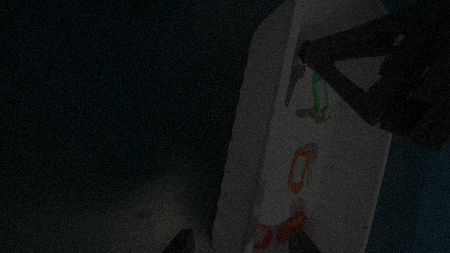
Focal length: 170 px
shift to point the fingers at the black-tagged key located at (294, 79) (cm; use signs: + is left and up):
(-5.1, +5.4)
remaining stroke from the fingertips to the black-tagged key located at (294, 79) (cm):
10.9
